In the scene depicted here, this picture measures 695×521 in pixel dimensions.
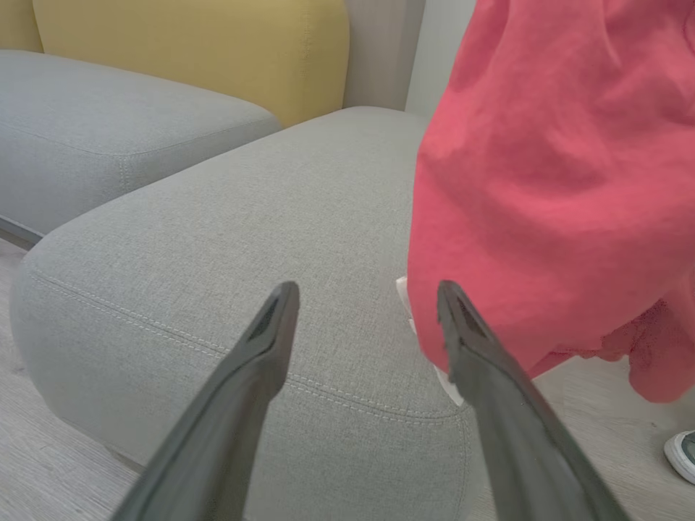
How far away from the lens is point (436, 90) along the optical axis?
130.1 cm

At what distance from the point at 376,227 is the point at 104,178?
513 millimetres

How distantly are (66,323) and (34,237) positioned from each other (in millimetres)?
631

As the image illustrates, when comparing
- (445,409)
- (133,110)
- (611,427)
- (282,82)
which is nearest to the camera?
(445,409)

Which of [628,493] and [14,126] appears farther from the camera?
[14,126]

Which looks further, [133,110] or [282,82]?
[282,82]

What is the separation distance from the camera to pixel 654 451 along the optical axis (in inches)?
24.47

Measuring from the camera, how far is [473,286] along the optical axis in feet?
0.462

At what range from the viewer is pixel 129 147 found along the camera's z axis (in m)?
0.673

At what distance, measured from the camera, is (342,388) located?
0.317 meters

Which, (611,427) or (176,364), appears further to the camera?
(611,427)

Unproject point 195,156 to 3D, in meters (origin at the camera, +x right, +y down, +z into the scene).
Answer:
(-0.313, -0.216, 0.747)

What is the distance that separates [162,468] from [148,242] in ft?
1.329

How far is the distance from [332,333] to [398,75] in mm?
1119

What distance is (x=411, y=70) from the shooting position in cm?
128.3

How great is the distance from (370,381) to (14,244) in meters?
1.062

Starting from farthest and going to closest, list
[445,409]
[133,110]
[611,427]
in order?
[133,110], [611,427], [445,409]

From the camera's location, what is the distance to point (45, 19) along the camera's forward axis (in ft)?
4.233

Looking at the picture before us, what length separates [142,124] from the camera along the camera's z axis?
0.756 m

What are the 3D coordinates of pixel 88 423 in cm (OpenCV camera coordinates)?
(-30.8, 19.5, 44.0)

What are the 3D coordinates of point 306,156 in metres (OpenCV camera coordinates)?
(-0.076, -0.196, 0.663)

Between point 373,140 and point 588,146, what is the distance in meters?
0.730

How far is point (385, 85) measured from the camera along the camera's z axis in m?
1.190
